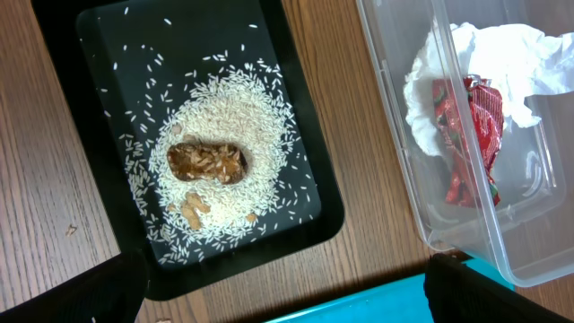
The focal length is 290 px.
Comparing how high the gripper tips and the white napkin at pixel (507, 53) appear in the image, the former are lower.
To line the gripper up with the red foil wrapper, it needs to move 17.9 cm to the right.
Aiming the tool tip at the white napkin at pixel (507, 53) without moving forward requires 22.5 cm to the right and 4.3 cm up.
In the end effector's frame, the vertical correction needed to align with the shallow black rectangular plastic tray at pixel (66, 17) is 7.5 cm up.
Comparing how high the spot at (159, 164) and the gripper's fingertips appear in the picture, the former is higher.
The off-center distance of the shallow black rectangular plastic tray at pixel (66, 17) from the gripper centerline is 18.9 cm to the left.
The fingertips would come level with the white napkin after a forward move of 24.5 cm.
